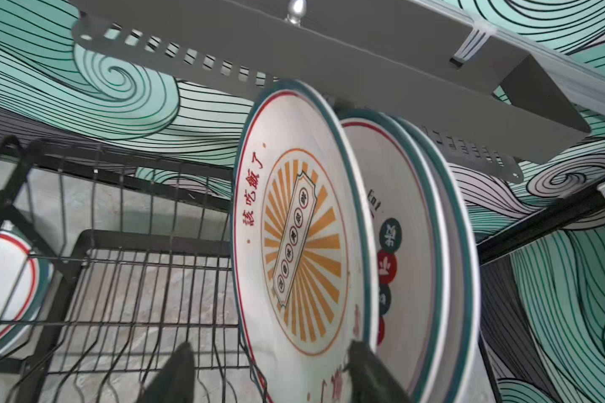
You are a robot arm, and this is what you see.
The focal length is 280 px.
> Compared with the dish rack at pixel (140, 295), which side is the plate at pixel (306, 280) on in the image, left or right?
right
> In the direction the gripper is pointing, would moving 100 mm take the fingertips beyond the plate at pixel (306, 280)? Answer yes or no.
Yes
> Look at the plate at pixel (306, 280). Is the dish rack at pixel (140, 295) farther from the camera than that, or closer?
farther
